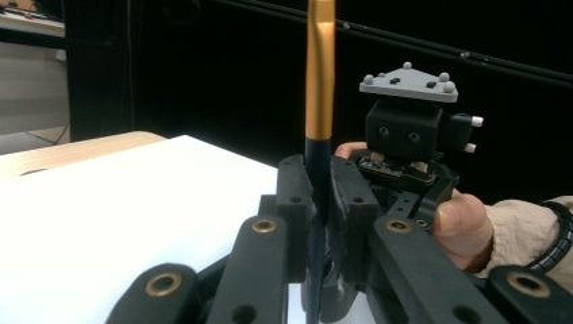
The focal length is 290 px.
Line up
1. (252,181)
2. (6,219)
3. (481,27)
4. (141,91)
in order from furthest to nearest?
1. (141,91)
2. (481,27)
3. (252,181)
4. (6,219)

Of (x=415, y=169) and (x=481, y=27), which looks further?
(x=481, y=27)

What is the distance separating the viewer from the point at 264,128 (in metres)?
1.276

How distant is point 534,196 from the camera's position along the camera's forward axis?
997 millimetres

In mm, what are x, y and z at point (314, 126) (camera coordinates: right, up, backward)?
(8, 11, -91)

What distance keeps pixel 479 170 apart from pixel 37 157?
1.206 meters

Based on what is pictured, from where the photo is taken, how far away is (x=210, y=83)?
1.323 metres

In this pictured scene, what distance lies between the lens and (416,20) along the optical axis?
0.990m

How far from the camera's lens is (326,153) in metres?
0.093

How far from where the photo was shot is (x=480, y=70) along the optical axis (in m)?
0.960

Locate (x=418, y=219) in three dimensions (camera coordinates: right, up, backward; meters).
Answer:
(0.070, -0.031, -0.156)

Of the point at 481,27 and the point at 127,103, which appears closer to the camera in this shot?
the point at 481,27

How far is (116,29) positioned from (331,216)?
4.636 feet

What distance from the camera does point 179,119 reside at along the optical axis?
4.705 ft

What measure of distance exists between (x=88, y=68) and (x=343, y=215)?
1.383 metres

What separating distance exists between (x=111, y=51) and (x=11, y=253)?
47.88 inches

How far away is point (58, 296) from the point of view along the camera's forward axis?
0.202 metres
